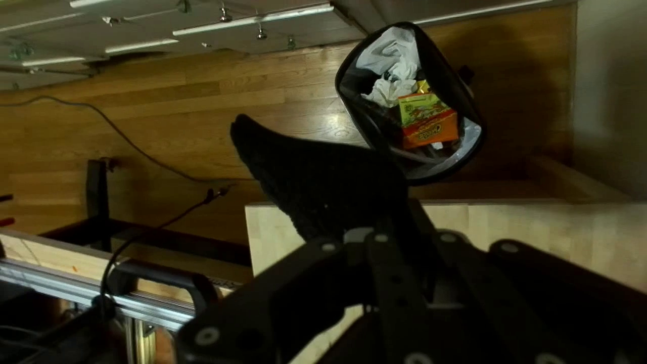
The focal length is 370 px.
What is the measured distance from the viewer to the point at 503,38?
3.933 ft

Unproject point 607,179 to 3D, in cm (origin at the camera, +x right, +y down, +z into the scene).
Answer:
(73.6, -1.1, 97.1)

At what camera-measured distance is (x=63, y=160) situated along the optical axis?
1.882 meters

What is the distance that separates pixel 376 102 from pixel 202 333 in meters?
0.811

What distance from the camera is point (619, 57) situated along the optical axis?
88.7 cm

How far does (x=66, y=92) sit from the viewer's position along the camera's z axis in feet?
5.897

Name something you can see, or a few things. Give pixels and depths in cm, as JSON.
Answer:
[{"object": "black pot holder", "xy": [324, 177], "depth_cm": 16.3}]

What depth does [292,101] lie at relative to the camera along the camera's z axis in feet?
4.820

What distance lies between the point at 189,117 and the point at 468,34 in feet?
3.809

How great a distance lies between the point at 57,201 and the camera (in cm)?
194.3

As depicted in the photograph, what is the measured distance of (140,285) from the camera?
750 mm

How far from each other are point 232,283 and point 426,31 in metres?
1.032

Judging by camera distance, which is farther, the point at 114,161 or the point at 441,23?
the point at 114,161

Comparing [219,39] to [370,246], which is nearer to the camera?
[370,246]

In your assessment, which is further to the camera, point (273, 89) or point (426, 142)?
point (273, 89)

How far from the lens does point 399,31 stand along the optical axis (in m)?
0.791

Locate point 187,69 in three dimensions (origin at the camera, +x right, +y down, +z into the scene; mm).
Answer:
(-593, -486, 1582)

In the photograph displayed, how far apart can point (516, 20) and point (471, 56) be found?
163mm
